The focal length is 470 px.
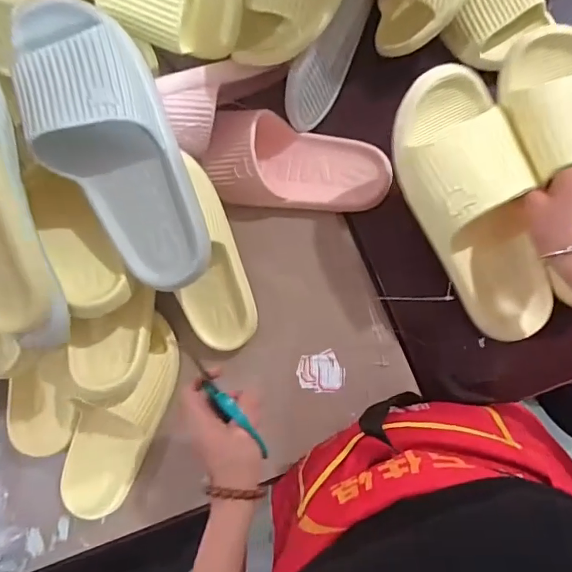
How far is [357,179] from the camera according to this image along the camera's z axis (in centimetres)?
55.0

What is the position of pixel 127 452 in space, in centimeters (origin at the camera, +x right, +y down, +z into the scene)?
(-18.6, 19.7, 56.0)

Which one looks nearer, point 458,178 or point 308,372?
point 458,178

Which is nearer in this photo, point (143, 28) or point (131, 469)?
point (143, 28)

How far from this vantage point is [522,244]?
0.453m

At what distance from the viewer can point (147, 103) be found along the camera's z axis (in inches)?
17.07

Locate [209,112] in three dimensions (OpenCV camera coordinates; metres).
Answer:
(-0.080, -0.182, 0.500)

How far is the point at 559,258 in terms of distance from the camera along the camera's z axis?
389 mm

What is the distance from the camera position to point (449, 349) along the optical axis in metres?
0.528

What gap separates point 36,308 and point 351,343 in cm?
32.5

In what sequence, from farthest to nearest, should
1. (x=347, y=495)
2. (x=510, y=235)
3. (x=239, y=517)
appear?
(x=510, y=235), (x=239, y=517), (x=347, y=495)

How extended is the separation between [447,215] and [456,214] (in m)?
0.012

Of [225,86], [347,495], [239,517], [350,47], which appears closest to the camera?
[347,495]

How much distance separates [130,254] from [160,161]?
0.306ft

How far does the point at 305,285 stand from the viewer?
565 millimetres

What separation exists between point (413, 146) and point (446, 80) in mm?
67

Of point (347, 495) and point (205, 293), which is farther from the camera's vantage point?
point (205, 293)

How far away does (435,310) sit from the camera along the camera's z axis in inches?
21.00

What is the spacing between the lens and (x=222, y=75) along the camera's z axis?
49.7 centimetres

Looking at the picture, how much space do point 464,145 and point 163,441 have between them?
0.465 meters

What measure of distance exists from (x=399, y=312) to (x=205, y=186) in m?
0.258

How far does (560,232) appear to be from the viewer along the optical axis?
0.396 meters

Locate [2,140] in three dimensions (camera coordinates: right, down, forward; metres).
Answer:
(-0.250, -0.129, 0.428)
